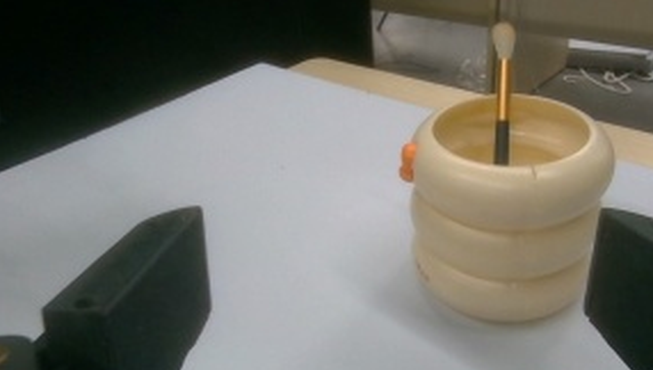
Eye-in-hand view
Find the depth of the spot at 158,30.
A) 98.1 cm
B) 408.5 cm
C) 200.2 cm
A
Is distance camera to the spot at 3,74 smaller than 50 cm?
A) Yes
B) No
B
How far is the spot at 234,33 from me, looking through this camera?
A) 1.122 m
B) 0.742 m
A
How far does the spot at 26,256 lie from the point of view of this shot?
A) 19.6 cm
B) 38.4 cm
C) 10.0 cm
B
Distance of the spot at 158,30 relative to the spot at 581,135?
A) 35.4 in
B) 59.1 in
A
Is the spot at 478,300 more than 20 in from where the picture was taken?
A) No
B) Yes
A
